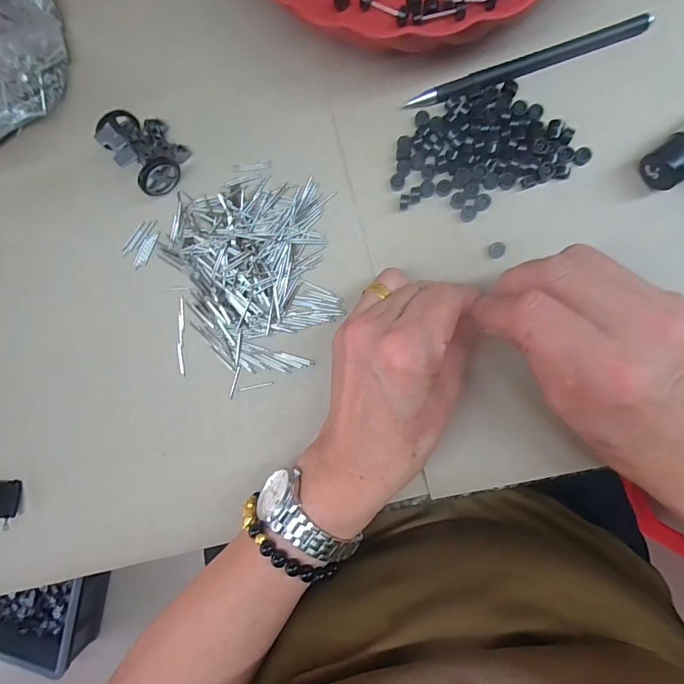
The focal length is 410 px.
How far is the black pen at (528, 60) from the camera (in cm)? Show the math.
Opposite edges: (403, 108), (653, 21)
Real size across the view ≈ 15.4 cm
Size in the image = √((653 − 403)² + (108 − 21)²) = 265 px
Depth = focal length × real size ÷ size in the image = 410 × 15.4 ÷ 265 = 23.8 cm
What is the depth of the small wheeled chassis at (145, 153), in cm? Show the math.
Opposite edges: (106, 112), (176, 186)
Real size across the view ≈ 6.4 cm
Size in the image = √((176 − 106)² + (186 − 112)²) = 102 px
Depth = focal length × real size ÷ size in the image = 410 × 6.4 ÷ 102 = 25.7 cm
